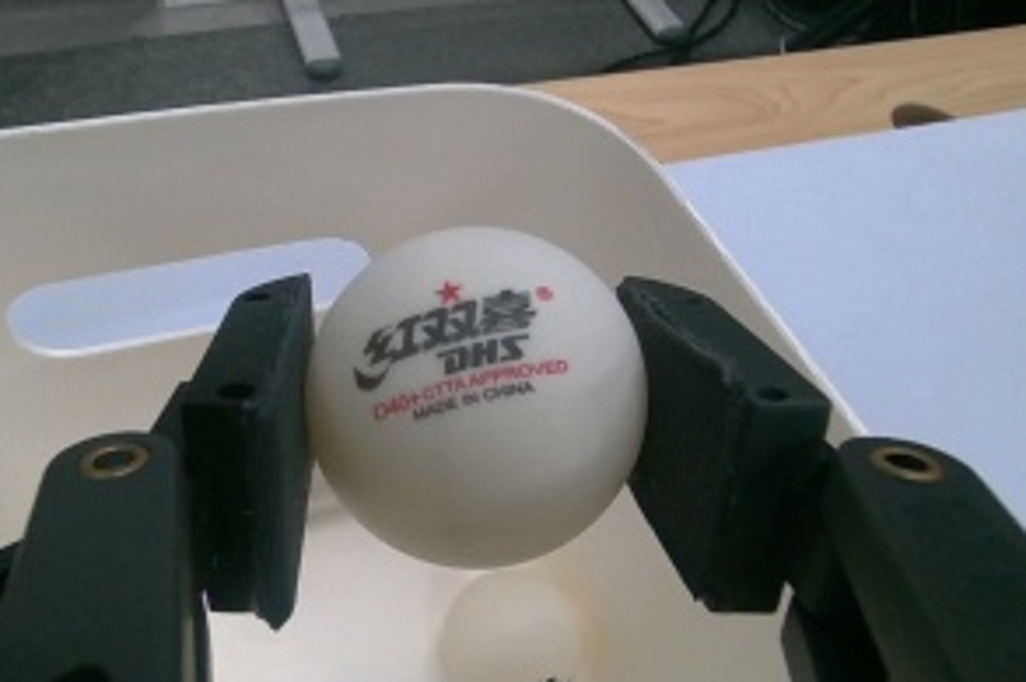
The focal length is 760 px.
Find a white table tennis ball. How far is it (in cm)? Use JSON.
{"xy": [474, 368], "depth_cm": 9.2}
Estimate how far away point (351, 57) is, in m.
1.49
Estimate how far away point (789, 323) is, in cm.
32.4
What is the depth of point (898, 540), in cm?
6.4
